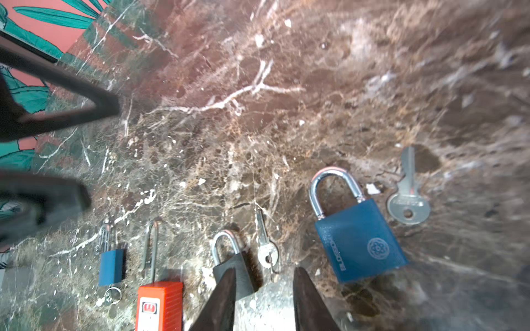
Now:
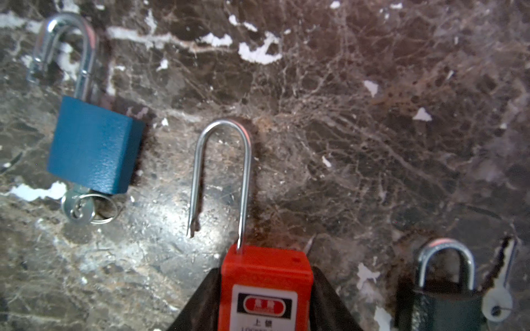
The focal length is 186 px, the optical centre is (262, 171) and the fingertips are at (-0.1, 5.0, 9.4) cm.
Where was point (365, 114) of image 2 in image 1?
[184, 195]
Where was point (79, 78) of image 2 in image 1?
[105, 244]
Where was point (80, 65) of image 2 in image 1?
[105, 239]
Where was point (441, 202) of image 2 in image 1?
[222, 213]
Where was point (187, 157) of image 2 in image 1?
[138, 254]
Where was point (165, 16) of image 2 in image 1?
[126, 205]
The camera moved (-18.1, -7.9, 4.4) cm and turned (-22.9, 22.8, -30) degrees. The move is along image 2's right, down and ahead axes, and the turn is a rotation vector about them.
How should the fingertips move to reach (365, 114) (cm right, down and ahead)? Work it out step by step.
Same point in image 1: (184, 195)
Lens distortion: small
Without the rotation = (184, 195) rotated by (22.9, -22.8, 30) degrees = (83, 29)
Disparity in x = 83 - 365 = -282 px
Pixels from centre = 83 - 262 = -179 px
Depth = (focal length * move right - pixels from centre * move ahead) / disparity = (186 * (-18.1) - (-179) * 4.4) / (-282) = (-3366.6 - (-787.6)) / (-282) = -2579 / (-282) = 9.1 cm
Right of the camera ~ 5.1 cm
Down from the camera ~ -2.6 cm
From the fingertips = (right, down, depth) - fingertips = (5.1, -2.6, 9.1) - (-0.1, 5.0, 9.4) = (5.2, -7.6, -0.3) cm
If I closed now, would that point be between the fingertips? no
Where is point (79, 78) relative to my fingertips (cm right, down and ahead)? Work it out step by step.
Same point in image 1: (105, 244)
Lens distortion: small
Without the rotation = (105, 244) rotated by (22.9, -22.8, 30) degrees = (-116, 11)
Disparity in x = -116 - 79 = -195 px
Pixels from centre = -116 - 262 = -378 px
Depth = (focal length * move right - pixels from centre * move ahead) / disparity = (186 * (-18.1) - (-378) * 4.4) / (-195) = (-3366.6 - (-1663.2)) / (-195) = -1703.4 / (-195) = 8.7 cm
Right of the camera ~ -8.6 cm
Down from the camera ~ -4.1 cm
From the fingertips = (right, down, depth) - fingertips = (-8.6, -4.1, 8.7) - (-0.1, 5.0, 9.4) = (-8.5, -9.1, -0.7) cm
If I closed now, would that point be between the fingertips? no
